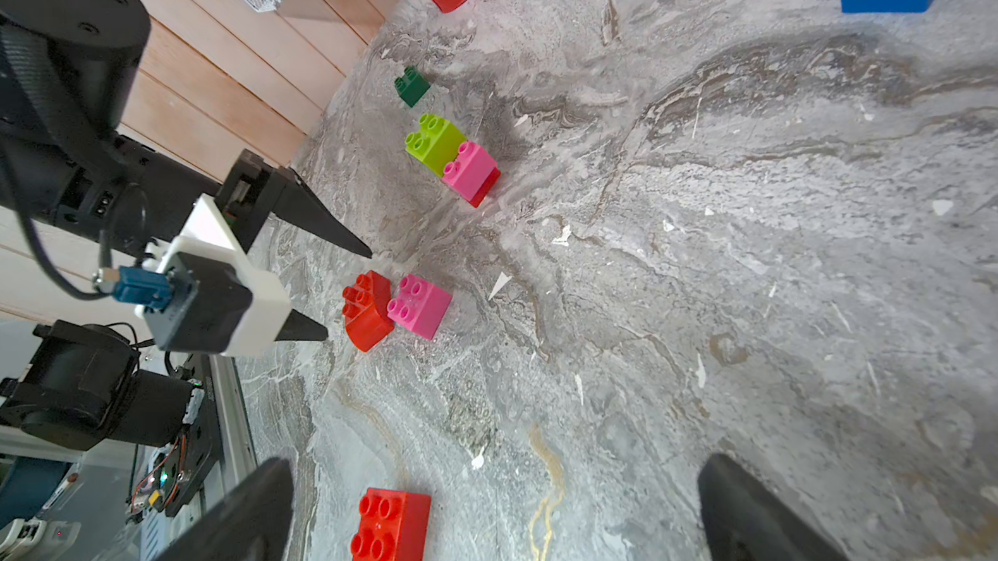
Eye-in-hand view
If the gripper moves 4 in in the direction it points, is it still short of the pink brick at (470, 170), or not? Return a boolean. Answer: True
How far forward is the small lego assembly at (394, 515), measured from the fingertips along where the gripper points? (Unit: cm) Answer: Approximately 7.2 cm
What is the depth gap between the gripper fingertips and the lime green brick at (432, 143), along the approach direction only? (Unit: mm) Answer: Approximately 224 mm
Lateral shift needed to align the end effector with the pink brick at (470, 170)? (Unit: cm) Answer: 2.3 cm left
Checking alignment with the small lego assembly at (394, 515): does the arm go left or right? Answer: Left
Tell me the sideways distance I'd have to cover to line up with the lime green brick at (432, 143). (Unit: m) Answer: 0.048 m left
